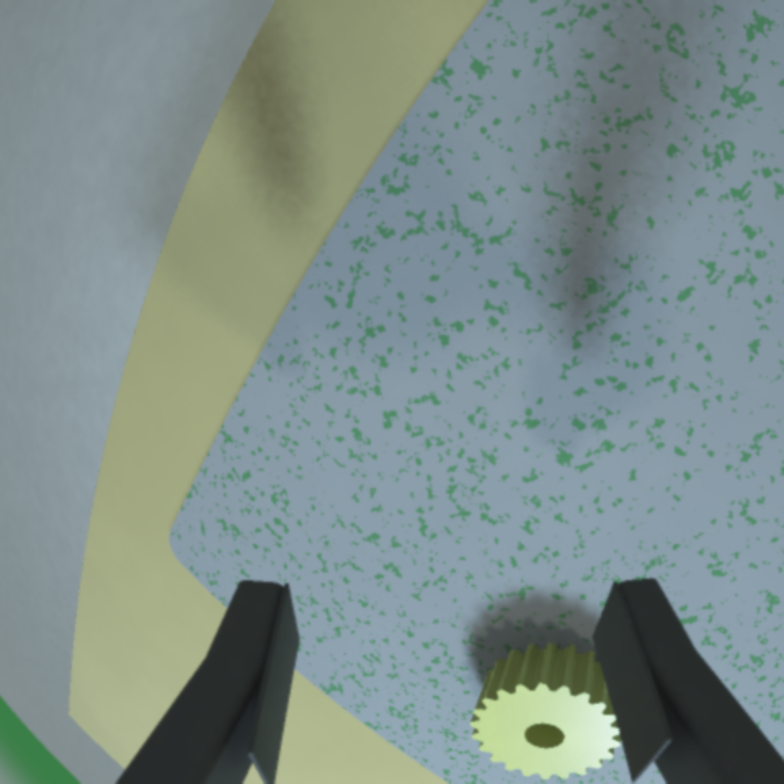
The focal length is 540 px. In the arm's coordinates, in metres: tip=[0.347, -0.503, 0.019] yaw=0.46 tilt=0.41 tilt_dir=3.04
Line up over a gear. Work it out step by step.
Gear: pixel (546, 698)
Spot straight below the gripper: (509, 491)
Offset right in the image ≈ 0.023 m
Offset up in the image ≈ -0.063 m
Image right, in the arm's axes = (cos(yaw), sin(yaw)) = (cos(0.46), sin(0.46)) = (0.896, 0.444)
Image up, in the arm's axes = (-sin(yaw), cos(yaw)) = (-0.444, 0.896)
Move = offset right × image right + offset up × image up = 0.023 × (0.896, 0.444) + (-0.063) × (-0.444, 0.896) = (0.049, -0.046) m
Goal = tip + move = (0.347, -0.503) + (0.049, -0.046) = (0.396, -0.549) m
Length of the move = √(0.049² + (-0.046)²) = 0.067 m
Lined up already (within 0.02 m)? 0.067 ≥ 0.02, so no
